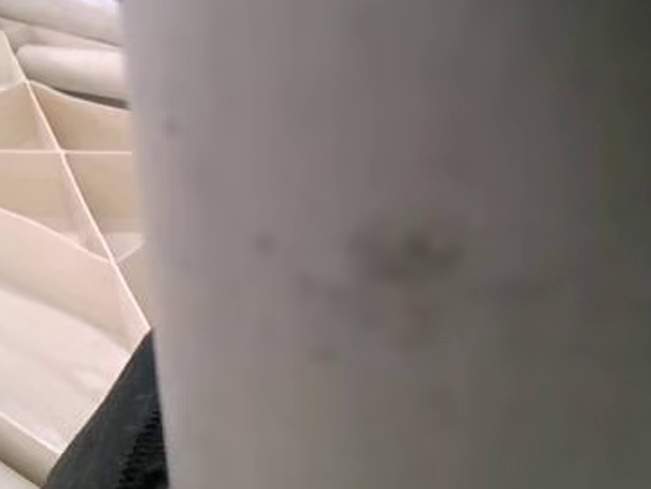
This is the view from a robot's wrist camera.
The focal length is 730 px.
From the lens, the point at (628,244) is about two inches away.
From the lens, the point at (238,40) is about two inches away.
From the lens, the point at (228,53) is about two inches away.
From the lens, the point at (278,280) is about two inches away.
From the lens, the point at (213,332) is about two inches away.
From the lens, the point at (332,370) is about two inches away.
